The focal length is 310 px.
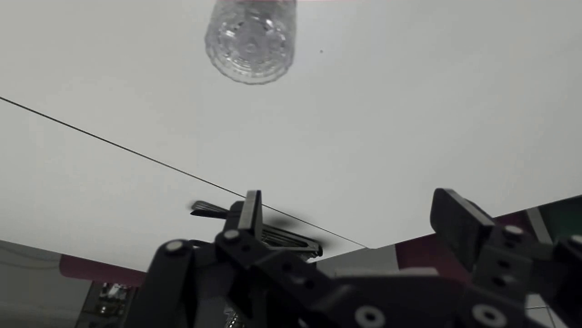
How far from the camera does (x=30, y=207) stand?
666 mm

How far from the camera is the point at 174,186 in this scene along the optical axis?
0.55 meters

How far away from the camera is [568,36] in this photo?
0.908ft

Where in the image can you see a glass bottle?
(251, 45)

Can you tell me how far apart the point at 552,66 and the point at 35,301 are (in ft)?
11.95

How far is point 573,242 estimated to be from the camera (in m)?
0.11

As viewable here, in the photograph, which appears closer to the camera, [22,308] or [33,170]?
[33,170]

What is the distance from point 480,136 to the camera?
39.7 cm

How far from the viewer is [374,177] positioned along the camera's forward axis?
1.612ft

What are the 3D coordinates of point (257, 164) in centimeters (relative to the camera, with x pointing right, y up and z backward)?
(-4.5, -0.1, -47.7)

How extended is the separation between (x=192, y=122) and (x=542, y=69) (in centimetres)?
38.7

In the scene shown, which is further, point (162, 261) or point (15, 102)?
point (15, 102)

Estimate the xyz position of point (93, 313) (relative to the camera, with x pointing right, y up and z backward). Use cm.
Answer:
(-188.7, -146.7, -304.8)

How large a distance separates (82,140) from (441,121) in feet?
1.60

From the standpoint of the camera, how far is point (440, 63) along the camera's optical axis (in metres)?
0.31

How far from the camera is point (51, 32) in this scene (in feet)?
1.00

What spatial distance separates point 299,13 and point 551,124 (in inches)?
13.06

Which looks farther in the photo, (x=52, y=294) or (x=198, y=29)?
(x=52, y=294)
